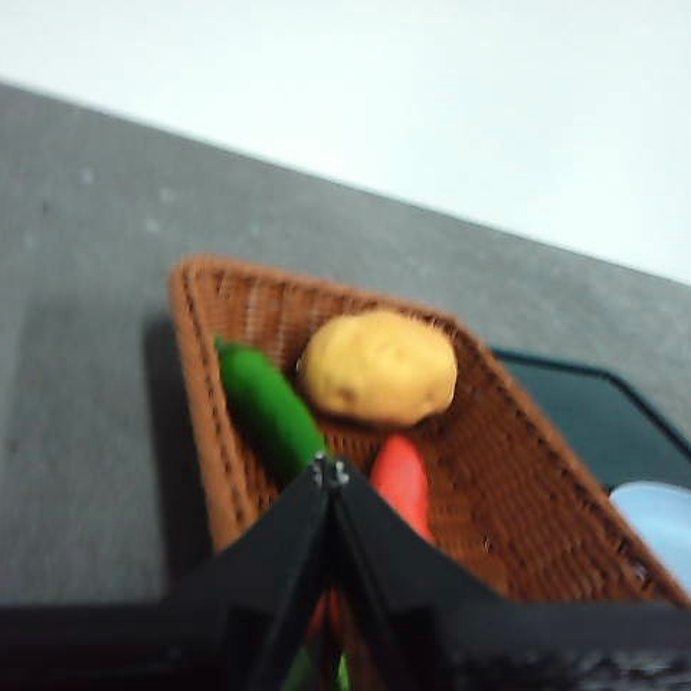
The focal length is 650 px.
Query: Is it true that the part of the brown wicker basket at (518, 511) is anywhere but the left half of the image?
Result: yes
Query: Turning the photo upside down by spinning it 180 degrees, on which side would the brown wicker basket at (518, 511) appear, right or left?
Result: left
